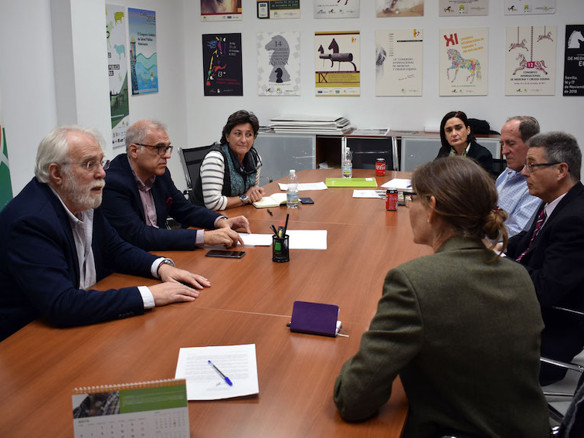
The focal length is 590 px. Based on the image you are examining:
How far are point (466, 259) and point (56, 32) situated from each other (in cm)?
380

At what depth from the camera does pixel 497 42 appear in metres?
5.66

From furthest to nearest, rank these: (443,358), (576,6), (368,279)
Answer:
(576,6)
(368,279)
(443,358)

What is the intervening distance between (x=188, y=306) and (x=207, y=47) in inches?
190

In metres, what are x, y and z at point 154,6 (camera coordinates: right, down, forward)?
(-1.34, -2.07, 5.80)

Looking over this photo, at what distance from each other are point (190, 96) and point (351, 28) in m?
1.92

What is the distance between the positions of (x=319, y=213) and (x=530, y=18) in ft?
11.2

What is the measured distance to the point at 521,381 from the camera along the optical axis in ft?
4.75

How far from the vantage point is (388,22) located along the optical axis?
5.88 meters

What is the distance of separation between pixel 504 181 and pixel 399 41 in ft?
9.22

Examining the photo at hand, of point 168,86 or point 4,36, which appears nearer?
point 4,36

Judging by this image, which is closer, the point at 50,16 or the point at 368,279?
the point at 368,279

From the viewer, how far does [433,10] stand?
18.8 feet

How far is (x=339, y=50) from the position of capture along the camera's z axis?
19.9 feet

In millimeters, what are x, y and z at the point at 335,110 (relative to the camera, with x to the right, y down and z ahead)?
(458, -1134, 6205)

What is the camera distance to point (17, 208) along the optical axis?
207cm

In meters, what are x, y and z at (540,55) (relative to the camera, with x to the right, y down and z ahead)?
(2.35, -1.55, 5.57)

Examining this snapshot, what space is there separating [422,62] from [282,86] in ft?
4.81

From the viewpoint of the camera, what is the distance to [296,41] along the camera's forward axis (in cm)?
615

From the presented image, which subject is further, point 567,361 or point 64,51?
point 64,51

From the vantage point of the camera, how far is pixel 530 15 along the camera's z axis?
5527mm

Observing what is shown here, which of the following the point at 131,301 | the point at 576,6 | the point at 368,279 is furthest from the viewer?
the point at 576,6

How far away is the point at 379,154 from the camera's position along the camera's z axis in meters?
5.38
